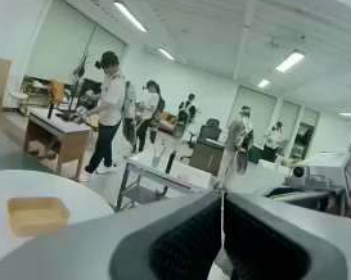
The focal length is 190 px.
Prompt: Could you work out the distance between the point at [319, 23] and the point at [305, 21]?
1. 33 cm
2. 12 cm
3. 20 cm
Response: 3. 20 cm

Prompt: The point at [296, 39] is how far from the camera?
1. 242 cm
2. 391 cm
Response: 1. 242 cm

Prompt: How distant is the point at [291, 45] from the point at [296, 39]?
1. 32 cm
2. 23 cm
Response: 1. 32 cm

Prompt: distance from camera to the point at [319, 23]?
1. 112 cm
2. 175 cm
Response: 2. 175 cm

